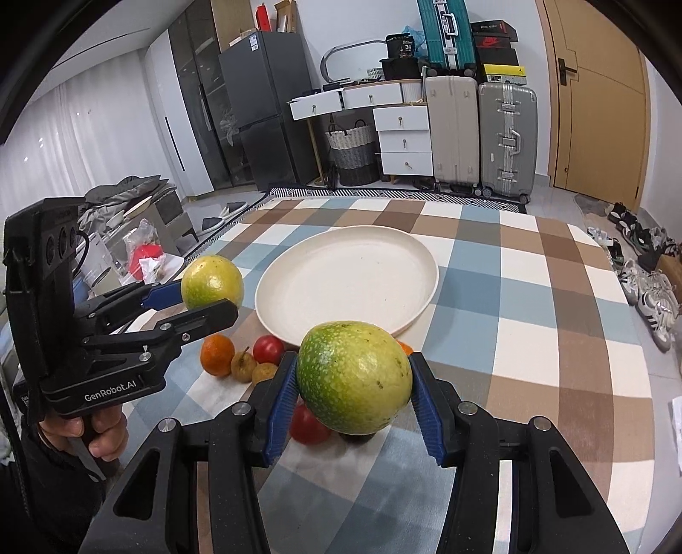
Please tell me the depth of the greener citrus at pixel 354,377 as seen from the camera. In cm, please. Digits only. 9.3
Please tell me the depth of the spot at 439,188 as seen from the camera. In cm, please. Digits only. 175.1
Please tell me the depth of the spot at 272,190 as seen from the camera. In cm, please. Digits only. 235.7
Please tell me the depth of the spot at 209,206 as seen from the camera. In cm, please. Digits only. 268.5
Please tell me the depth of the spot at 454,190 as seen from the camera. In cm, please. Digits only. 170.5
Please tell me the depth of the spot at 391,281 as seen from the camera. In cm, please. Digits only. 31.6
